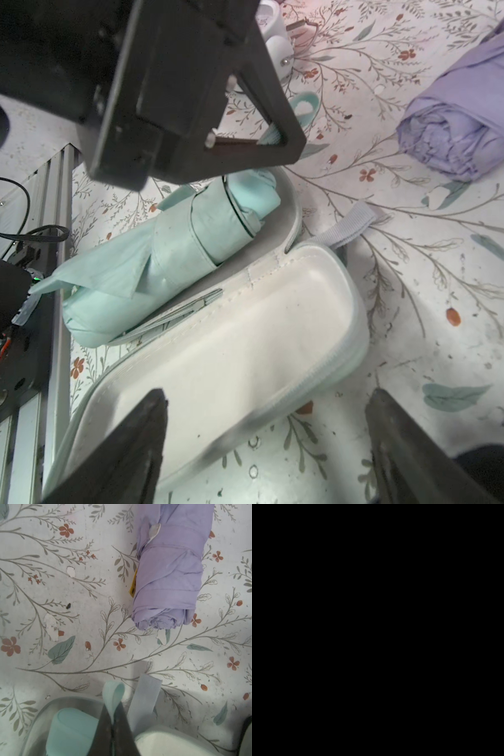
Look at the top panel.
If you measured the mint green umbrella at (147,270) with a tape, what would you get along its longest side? 16.1 centimetres
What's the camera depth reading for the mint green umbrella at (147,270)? 18.1 centimetres
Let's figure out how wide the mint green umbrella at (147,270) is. 5.0 centimetres
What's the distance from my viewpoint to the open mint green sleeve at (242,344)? 16.5 centimetres
